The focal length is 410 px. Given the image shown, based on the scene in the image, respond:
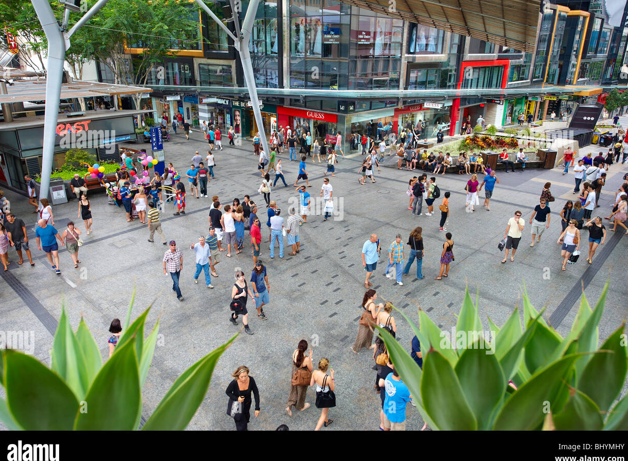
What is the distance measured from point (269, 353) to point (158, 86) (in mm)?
36387

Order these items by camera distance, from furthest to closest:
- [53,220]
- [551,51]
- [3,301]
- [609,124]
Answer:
[551,51]
[609,124]
[53,220]
[3,301]

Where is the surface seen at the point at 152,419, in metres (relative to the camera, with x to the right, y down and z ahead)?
(-0.75, 0.88, 1.93)

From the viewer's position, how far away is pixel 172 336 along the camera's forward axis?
356 inches

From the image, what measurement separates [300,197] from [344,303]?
27.6 feet

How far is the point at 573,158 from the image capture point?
25251 mm

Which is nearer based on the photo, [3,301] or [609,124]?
[3,301]

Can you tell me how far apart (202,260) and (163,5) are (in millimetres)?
28552

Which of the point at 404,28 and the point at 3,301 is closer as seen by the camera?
the point at 3,301

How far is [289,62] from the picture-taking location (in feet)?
95.3

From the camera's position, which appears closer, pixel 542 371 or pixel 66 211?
pixel 542 371

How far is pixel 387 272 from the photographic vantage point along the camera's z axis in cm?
1147

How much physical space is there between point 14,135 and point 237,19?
39.3 ft

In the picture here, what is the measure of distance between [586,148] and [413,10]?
23226 mm

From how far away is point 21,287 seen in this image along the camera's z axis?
11086 millimetres

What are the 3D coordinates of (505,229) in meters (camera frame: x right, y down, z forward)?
(7.00, -0.03, 15.13)

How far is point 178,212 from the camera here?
1656 centimetres

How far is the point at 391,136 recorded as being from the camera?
30923 mm

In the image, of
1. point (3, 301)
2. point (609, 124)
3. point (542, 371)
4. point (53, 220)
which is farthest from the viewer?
point (609, 124)

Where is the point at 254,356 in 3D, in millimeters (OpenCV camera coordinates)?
(-1213, 2567, 8424)

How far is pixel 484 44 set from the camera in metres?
38.5

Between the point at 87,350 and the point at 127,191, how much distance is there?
14.4 meters

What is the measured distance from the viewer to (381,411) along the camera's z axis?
6.63 metres
